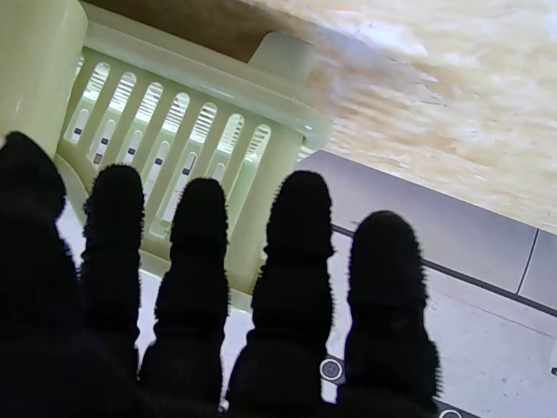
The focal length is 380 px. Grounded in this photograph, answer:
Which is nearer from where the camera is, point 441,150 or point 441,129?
point 441,129

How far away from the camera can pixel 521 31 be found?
8.47 inches

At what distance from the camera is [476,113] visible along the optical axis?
308 mm

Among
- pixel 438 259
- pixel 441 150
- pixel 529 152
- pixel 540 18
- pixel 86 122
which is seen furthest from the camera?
pixel 438 259

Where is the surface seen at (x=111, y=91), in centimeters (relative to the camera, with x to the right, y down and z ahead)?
(-11.6, -8.2, 24.7)

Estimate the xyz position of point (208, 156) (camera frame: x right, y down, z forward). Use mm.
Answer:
(-49, -37, 258)

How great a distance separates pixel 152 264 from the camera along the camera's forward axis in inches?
9.29

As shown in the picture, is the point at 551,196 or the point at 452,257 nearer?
the point at 551,196

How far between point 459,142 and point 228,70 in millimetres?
215

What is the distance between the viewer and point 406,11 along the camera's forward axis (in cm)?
22.3

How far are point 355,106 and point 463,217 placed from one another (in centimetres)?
28.3

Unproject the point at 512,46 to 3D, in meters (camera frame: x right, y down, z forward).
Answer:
(0.118, -0.084, 0.227)

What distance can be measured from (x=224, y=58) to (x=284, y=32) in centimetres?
4.9

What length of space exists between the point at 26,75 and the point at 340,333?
50.4 centimetres

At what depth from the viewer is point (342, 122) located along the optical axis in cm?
41.0

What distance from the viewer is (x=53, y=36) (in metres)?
0.194

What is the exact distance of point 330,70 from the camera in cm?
31.3

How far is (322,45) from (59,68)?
178mm

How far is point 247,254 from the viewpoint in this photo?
0.262 metres

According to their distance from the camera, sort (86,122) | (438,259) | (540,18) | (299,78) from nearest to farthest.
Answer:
1. (540,18)
2. (86,122)
3. (299,78)
4. (438,259)

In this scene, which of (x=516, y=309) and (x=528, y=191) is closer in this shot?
(x=528, y=191)

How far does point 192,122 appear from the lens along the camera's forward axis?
0.256 meters

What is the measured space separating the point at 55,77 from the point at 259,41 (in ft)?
0.532
